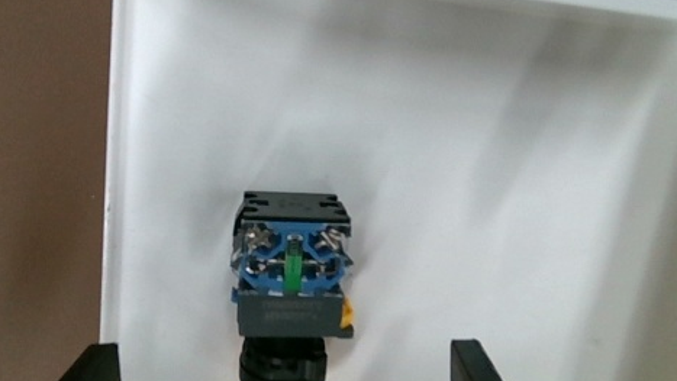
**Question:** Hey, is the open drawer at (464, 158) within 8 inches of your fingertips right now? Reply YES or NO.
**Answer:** YES

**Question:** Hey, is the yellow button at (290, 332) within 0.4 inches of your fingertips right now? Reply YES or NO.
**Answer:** NO

